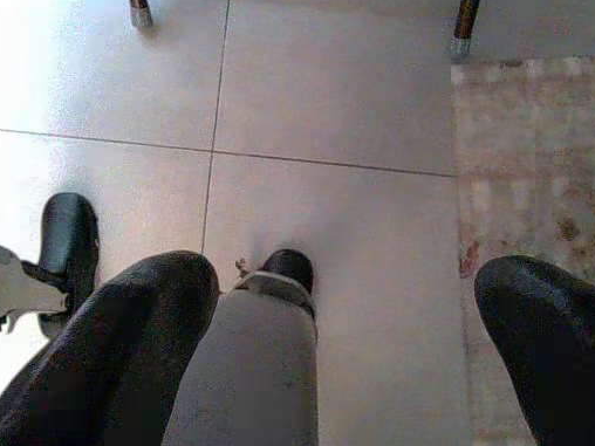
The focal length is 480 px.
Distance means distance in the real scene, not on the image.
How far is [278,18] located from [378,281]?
36.2cm

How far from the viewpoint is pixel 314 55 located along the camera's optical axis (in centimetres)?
60.4

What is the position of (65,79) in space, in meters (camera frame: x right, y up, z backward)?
(-0.300, 0.186, -0.618)

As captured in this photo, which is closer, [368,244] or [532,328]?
[532,328]

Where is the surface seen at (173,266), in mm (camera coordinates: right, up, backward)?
(-23, -8, -91)

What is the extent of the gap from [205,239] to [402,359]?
11.87 inches

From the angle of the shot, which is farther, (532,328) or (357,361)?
(357,361)

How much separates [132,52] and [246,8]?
156 mm

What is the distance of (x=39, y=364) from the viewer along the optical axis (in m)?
0.065

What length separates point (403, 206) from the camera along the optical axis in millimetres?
612

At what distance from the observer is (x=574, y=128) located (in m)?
0.601

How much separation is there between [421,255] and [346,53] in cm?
27.7

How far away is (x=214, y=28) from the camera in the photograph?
608 millimetres

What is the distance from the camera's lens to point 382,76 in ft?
1.974

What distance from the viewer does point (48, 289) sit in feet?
1.717

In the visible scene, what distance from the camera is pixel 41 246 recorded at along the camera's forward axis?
0.617 meters

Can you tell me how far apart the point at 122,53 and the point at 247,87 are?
0.167 m

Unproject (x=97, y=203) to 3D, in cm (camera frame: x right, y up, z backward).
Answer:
(-26.0, 2.6, -62.6)

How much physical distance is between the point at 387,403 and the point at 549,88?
46.0cm

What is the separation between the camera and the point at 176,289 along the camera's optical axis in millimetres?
85
